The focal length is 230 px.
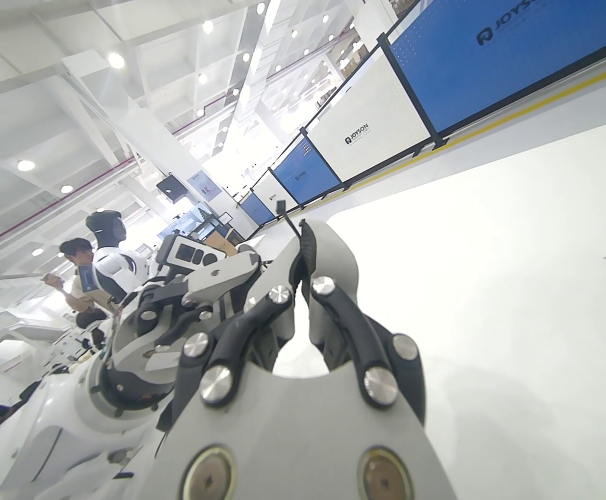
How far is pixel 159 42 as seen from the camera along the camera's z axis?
4.89 m

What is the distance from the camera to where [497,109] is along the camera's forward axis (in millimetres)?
1793

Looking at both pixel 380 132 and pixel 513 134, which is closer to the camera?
pixel 513 134

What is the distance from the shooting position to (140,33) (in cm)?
450.3

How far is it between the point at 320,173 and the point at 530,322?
3.44 m

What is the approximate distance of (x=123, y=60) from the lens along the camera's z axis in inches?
183.25

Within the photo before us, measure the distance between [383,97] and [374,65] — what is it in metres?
0.29

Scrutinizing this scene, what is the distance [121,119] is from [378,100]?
5422 mm

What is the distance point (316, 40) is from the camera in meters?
6.94

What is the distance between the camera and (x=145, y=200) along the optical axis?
21.407 ft

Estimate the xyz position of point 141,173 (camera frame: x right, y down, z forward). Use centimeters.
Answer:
(-517.8, -204.2, 657.9)

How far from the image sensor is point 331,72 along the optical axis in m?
6.99

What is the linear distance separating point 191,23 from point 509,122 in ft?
22.28

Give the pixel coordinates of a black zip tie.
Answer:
(289,221)

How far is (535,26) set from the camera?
135.4cm

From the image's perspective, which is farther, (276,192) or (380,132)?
(276,192)

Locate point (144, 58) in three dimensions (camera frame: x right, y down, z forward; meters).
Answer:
(-3.835, -4.217, 4.930)

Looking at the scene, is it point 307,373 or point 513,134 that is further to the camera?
point 513,134
